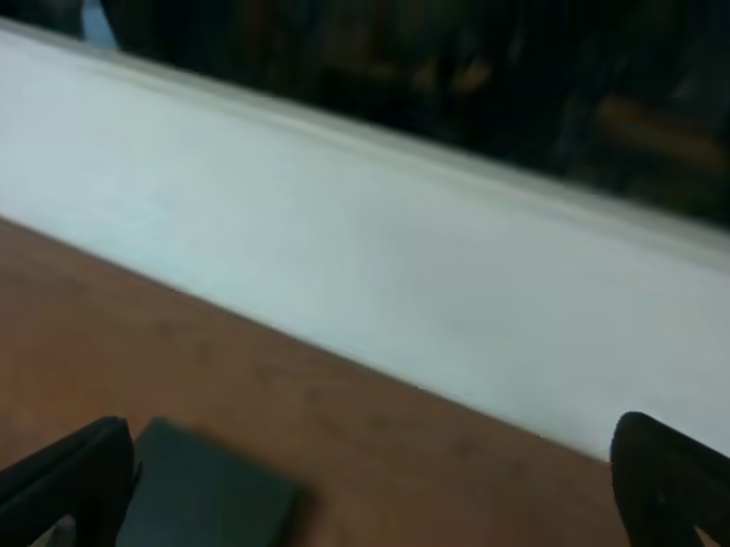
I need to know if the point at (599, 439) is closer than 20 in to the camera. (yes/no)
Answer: no
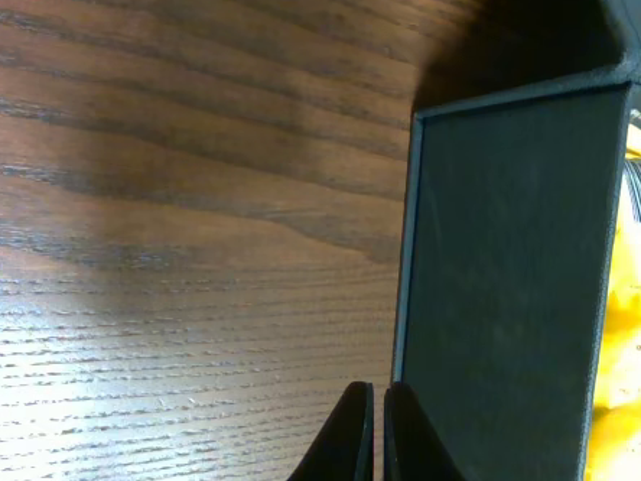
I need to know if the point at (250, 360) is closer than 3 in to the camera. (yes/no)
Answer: no
